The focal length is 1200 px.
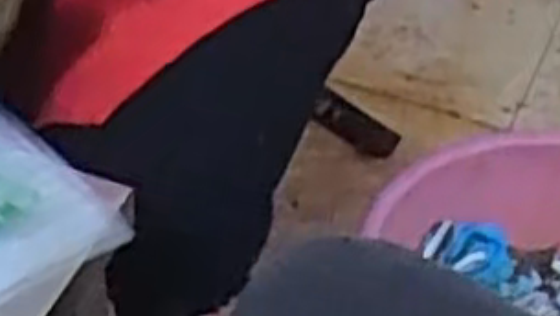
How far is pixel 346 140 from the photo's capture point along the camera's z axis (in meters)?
1.348

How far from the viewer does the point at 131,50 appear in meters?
0.894

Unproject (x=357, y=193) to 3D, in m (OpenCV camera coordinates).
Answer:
(0.082, 0.039, 1.322)

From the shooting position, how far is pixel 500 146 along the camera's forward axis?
1.169 m

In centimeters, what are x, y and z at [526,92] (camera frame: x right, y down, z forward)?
(29.0, -7.7, 148.3)

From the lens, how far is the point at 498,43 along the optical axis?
1528 mm

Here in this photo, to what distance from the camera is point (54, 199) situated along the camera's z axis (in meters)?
0.629

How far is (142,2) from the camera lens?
85.7cm

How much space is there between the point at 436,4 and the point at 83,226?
1009 mm

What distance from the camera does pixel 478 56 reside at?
58.90 inches

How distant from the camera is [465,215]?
1188 millimetres

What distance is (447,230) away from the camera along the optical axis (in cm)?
118.9

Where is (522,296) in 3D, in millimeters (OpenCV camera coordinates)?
(226, 131, 1167)

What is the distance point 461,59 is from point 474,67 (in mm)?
18

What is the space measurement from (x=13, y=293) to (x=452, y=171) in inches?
25.58
